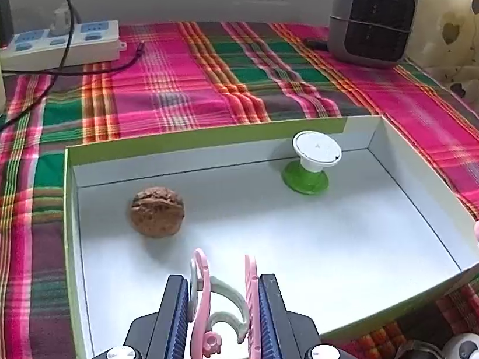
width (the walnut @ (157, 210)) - 1.2 inches
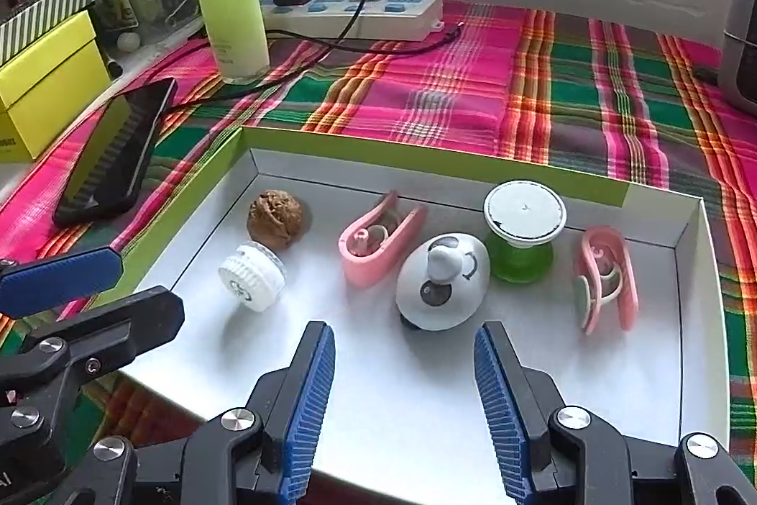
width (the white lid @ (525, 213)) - 1.3 inches
